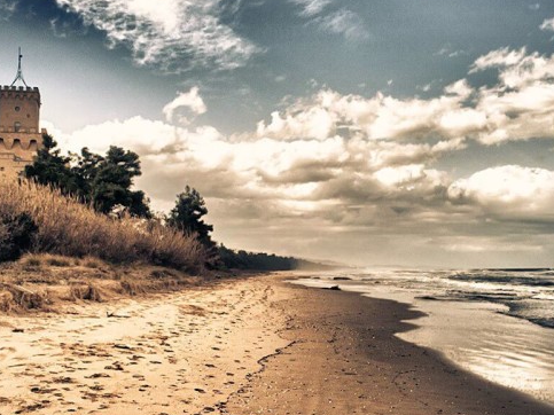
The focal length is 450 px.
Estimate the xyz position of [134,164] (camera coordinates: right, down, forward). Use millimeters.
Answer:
(-12456, -3722, 39332)

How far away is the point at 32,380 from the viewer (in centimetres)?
504

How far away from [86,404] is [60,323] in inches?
183

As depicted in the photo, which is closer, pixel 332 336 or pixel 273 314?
pixel 332 336

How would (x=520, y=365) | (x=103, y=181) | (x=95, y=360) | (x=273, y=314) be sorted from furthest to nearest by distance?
(x=103, y=181) > (x=273, y=314) > (x=520, y=365) > (x=95, y=360)

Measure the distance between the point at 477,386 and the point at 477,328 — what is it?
21.7 feet

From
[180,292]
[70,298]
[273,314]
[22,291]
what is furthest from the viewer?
[180,292]

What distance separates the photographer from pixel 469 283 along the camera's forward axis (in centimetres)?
4045

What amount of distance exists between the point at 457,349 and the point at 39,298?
30.4 ft

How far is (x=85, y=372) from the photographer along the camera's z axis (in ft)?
18.4

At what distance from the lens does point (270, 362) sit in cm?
738

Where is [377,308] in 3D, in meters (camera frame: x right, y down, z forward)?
(3.97, 4.00, 17.31)

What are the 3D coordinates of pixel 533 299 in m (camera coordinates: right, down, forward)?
(13.09, 4.72, 22.35)

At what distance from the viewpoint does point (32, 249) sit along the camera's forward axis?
55.2 ft

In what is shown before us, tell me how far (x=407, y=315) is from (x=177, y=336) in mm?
9277

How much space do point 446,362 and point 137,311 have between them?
758 cm

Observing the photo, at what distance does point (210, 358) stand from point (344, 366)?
222cm

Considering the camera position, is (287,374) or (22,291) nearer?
(287,374)

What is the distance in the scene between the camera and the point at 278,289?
1091 inches

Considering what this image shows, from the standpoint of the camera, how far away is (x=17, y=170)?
7660cm

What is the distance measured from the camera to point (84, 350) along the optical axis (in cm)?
669

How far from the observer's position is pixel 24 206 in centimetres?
1729

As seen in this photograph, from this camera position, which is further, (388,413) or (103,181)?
(103,181)
